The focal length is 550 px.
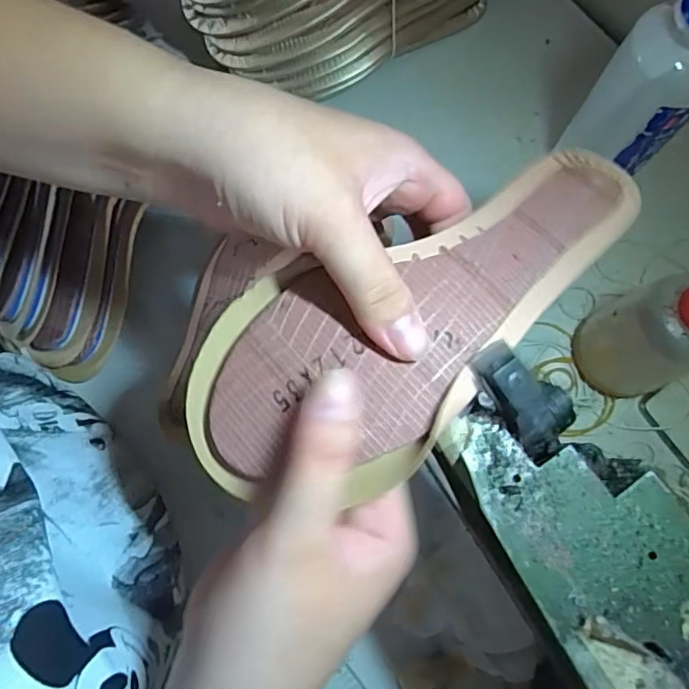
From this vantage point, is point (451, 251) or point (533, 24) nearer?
point (451, 251)

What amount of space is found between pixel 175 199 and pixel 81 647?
0.562 feet

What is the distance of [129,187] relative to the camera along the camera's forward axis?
0.701ft

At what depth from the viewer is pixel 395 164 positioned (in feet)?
0.67

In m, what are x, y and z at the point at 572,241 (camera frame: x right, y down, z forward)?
(0.099, -0.044, 0.237)

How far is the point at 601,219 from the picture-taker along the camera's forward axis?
244 mm

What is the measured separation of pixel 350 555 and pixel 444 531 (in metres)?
0.18

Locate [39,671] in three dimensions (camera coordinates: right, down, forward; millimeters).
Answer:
(-101, 108, 180)

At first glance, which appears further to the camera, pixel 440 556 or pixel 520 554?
pixel 440 556

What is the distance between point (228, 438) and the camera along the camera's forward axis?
218mm

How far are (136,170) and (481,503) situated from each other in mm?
178

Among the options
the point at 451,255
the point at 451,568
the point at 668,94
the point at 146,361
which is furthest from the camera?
the point at 146,361

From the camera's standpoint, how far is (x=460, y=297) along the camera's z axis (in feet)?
0.70

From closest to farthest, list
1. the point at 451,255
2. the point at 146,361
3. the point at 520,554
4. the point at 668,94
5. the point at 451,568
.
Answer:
the point at 520,554 → the point at 451,255 → the point at 668,94 → the point at 451,568 → the point at 146,361

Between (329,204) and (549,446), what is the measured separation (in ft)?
0.41

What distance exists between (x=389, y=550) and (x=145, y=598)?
0.16 m

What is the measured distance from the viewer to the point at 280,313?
0.22m

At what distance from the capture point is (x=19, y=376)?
0.33 meters

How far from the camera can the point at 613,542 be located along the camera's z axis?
19.8cm

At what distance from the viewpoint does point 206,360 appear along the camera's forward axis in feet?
0.74

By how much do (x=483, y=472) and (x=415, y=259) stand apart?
86 millimetres

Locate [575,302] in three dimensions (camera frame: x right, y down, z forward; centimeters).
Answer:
(16.9, -3.0, 39.9)

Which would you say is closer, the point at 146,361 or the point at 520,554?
the point at 520,554
